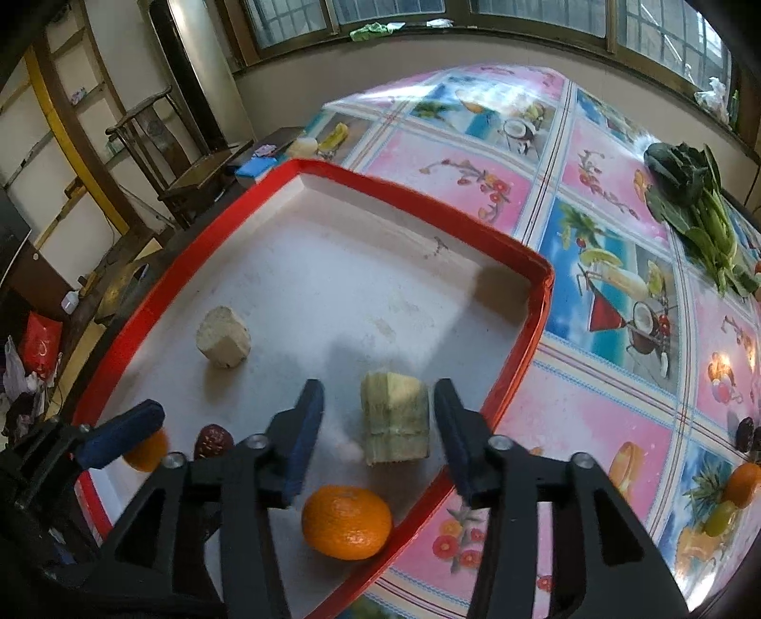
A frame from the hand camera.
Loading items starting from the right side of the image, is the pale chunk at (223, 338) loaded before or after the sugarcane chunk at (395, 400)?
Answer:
after
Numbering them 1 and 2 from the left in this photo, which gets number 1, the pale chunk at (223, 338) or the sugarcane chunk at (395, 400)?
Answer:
the pale chunk
